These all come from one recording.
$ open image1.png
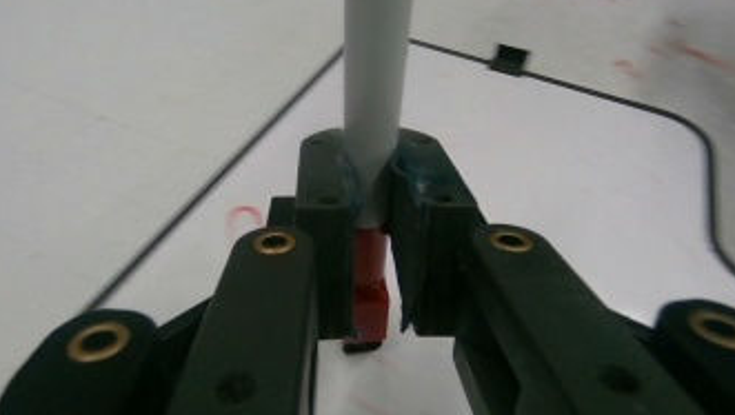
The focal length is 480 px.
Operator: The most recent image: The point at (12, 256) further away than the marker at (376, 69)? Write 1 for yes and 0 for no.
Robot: 1
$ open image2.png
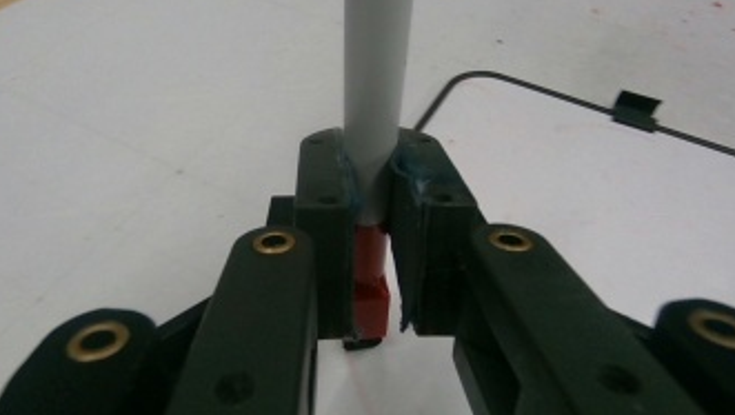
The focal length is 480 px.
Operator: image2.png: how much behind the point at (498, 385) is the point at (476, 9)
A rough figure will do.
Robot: 18 centimetres.
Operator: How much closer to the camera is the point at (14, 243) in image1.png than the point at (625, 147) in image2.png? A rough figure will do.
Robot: 4 centimetres.
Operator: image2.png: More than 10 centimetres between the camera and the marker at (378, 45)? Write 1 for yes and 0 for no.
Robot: 0
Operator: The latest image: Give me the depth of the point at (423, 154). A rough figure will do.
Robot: 10 centimetres.
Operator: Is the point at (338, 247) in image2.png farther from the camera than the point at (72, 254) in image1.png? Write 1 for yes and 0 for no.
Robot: 0
